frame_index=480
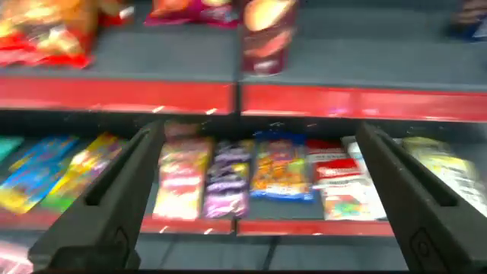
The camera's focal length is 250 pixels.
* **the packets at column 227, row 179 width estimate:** 11.7 centimeters
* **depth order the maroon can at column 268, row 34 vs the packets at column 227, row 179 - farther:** the packets
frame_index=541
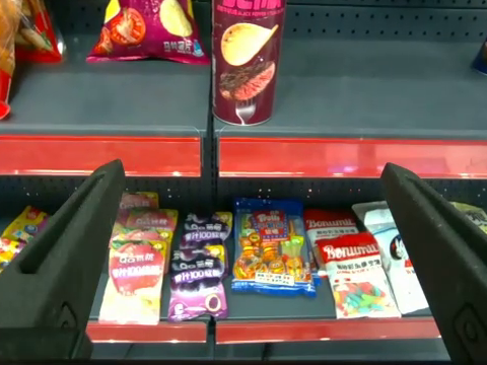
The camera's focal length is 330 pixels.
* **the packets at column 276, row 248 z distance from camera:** 68.2 centimeters
